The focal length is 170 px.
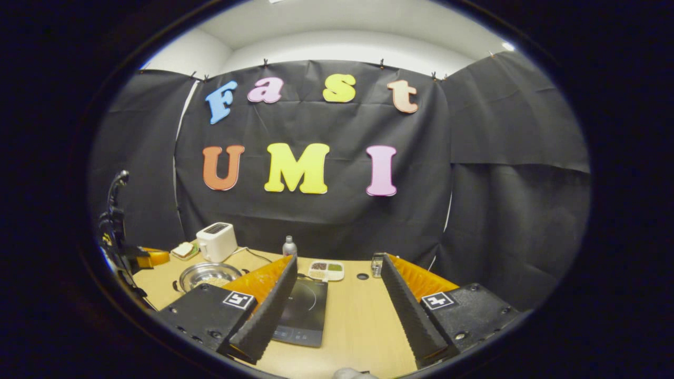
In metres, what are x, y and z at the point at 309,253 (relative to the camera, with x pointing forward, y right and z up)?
(0.892, -0.153, -0.381)

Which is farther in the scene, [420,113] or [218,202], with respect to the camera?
[218,202]

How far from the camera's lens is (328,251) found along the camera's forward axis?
88.4 cm

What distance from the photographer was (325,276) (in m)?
0.632

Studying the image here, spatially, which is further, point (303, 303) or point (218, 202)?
point (218, 202)

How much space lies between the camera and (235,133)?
84.4cm

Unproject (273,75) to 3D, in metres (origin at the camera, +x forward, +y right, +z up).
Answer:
(0.832, -0.442, 0.931)

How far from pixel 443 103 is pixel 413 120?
274 mm

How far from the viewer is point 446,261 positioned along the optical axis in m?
0.711

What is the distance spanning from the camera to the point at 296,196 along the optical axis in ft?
2.827

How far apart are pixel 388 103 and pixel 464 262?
40.87 inches

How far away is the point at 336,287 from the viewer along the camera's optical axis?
57.1cm

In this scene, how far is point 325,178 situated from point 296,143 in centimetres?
26.3

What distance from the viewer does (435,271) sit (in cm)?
77.8

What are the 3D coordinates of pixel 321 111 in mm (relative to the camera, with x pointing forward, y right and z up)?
(836, -84, 513)

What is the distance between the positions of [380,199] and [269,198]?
1.906 ft

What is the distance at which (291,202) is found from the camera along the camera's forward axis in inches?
34.01

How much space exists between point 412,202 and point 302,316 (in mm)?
758

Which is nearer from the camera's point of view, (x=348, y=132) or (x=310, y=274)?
(x=310, y=274)

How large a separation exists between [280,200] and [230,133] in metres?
0.591

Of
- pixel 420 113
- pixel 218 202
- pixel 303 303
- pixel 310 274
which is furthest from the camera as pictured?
pixel 218 202

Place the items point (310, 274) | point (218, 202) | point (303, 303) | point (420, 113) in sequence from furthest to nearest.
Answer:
1. point (218, 202)
2. point (420, 113)
3. point (310, 274)
4. point (303, 303)

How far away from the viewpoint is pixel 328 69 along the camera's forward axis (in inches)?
32.53
